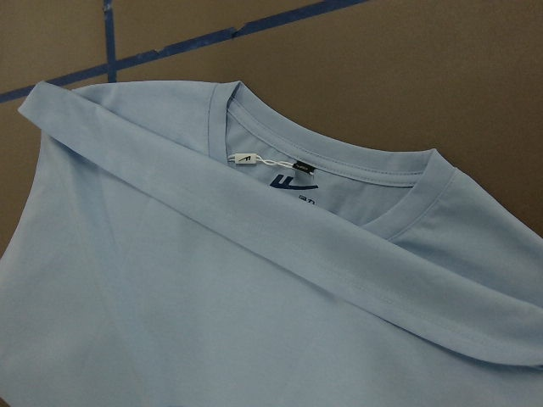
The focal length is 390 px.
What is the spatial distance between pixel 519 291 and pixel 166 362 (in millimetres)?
263

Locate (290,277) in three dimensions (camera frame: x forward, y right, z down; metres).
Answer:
(0.293, 0.013, 0.056)

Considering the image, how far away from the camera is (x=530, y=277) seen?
9.77 inches

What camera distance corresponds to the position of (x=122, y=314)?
13.19 inches

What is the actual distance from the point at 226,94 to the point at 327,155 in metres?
0.10

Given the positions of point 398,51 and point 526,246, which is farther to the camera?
point 398,51

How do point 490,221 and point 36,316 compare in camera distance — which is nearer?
point 490,221

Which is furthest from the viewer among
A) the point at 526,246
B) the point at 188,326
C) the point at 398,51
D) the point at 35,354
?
the point at 35,354

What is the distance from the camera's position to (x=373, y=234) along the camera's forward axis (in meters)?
0.28

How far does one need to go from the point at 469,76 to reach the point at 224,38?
0.19 meters

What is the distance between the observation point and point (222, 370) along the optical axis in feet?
0.99

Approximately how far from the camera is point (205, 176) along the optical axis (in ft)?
1.05

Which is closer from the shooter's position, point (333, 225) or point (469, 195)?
point (469, 195)

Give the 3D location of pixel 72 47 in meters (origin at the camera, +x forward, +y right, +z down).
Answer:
(0.380, -0.194, -0.150)

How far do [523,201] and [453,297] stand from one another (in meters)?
0.08

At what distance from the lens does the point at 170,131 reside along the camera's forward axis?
0.34 meters

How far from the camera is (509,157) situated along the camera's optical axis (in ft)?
0.84

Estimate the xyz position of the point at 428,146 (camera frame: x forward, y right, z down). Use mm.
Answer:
(272, 108, -39)

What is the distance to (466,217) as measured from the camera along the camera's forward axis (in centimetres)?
26.0

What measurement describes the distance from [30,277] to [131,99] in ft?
0.64

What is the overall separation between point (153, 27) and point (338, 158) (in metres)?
0.21

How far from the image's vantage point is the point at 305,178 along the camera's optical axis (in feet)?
0.97

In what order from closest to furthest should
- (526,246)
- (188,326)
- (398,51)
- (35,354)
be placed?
(526,246) < (398,51) < (188,326) < (35,354)
